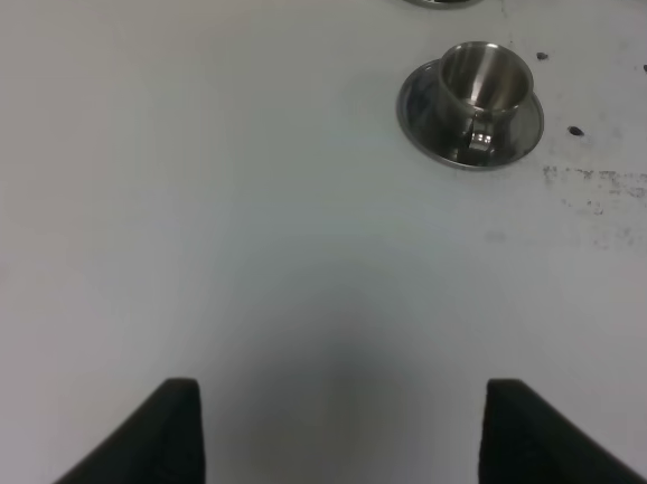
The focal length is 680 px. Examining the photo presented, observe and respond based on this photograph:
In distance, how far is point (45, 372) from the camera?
1.182 ft

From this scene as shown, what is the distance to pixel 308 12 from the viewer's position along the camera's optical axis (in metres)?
0.547

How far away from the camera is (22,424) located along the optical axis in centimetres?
34.5

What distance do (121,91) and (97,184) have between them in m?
0.085

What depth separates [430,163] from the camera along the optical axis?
46.5 centimetres

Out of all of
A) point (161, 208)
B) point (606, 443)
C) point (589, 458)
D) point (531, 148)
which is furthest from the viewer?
point (531, 148)

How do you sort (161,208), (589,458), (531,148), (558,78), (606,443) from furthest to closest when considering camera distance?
(558,78) → (531,148) → (161,208) → (606,443) → (589,458)

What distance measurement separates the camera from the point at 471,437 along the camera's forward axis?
11.5 cm

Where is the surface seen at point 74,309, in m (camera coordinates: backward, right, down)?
(-0.382, -0.139, 0.037)

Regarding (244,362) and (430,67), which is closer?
(244,362)

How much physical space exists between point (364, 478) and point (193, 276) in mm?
150

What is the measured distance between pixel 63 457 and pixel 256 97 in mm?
270

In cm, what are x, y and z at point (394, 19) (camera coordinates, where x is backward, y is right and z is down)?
(-55.1, 5.8, -18.0)

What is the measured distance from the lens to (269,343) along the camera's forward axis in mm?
379

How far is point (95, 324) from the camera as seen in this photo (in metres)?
0.378

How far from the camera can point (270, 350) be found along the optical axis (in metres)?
0.377

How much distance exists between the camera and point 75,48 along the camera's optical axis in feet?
1.643

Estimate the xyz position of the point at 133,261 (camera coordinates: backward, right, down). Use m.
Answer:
(-0.403, -0.112, 0.011)

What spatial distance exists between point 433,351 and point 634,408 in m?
0.112

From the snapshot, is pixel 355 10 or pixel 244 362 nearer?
pixel 244 362

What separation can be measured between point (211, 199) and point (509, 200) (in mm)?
196

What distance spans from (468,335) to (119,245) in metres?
0.213

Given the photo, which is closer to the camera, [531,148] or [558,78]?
[531,148]
